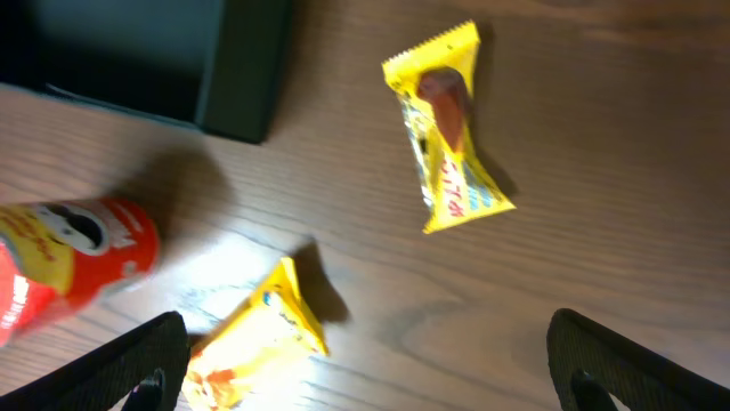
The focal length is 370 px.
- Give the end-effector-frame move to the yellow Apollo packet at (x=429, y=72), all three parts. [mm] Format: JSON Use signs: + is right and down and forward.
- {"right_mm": 37, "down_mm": -52, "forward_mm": 147}
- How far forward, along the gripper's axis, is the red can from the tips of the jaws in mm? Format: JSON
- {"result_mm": 91}
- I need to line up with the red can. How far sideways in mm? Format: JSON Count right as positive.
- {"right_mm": -147}
